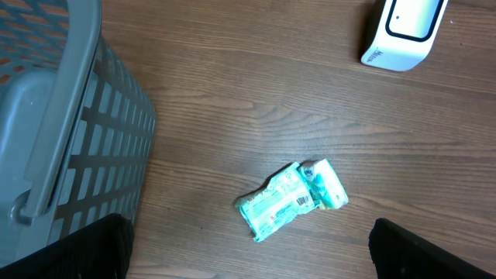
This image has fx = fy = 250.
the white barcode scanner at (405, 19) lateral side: right
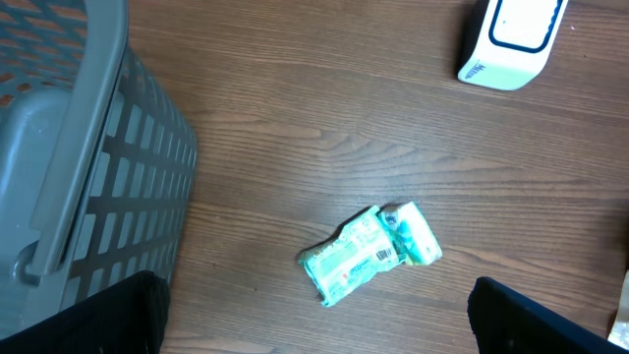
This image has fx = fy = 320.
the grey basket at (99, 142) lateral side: left
